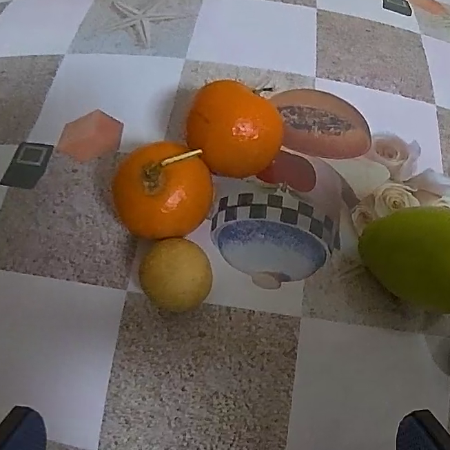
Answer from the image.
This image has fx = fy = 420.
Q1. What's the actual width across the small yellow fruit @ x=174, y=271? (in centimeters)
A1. 2.5

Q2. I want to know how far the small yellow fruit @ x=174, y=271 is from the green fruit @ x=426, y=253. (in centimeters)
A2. 8.7

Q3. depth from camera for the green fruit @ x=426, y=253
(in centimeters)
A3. 13.4

